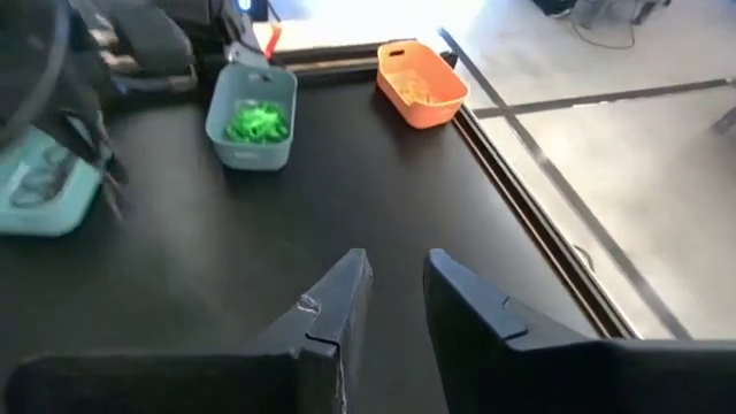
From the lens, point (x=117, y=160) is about 47.4 centimetres away.
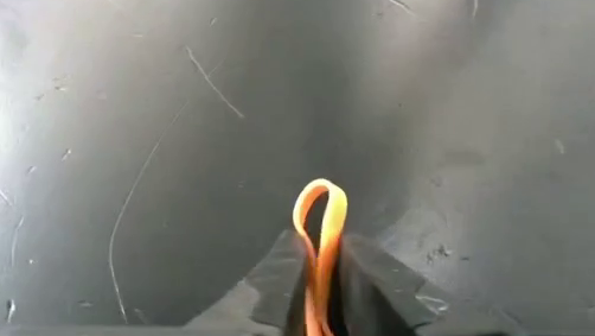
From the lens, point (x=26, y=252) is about 10.2 centimetres away.
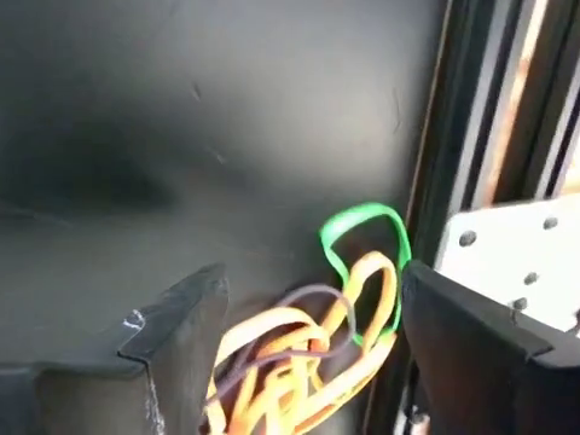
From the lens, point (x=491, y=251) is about 17.9 centimetres away.
